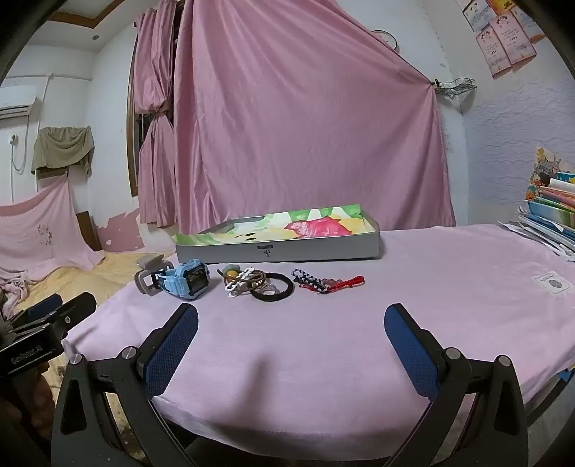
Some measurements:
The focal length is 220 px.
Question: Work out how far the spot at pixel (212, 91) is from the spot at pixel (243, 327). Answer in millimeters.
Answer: 1322

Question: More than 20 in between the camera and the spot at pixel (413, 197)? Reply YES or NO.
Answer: YES

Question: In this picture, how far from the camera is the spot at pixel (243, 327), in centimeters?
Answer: 18.9

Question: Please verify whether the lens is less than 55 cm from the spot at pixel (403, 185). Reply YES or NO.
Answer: NO

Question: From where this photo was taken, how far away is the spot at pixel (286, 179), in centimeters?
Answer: 112.2

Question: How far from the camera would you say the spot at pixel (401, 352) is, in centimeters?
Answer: 8.4

